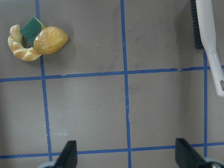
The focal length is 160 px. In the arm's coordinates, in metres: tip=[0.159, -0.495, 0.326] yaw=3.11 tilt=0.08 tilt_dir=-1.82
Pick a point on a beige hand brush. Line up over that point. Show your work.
Beige hand brush: pixel (209, 41)
Where the gripper would land: (115, 101)
Gap right in the image ~ 0.247 m
Gap up in the image ~ 0.159 m
Image right, in the arm's axes = (cos(yaw), sin(yaw)) = (cos(3.11), sin(3.11)) = (-1.000, 0.032)
Image up, in the arm's axes = (-sin(yaw), cos(yaw)) = (-0.032, -1.000)
Move = gap right * image right + gap up * image up = 0.247 * (-1.000, 0.032) + 0.159 * (-0.032, -1.000) = (-0.252, -0.151) m
New position = tip + move = (0.159, -0.495) + (-0.252, -0.151) = (-0.093, -0.646) m
Distance to move = sqrt((-0.252)**2 + (-0.151)**2) = 0.294 m
Lined up before moving (within 0.02 m)? 0.294 >= 0.02, so no
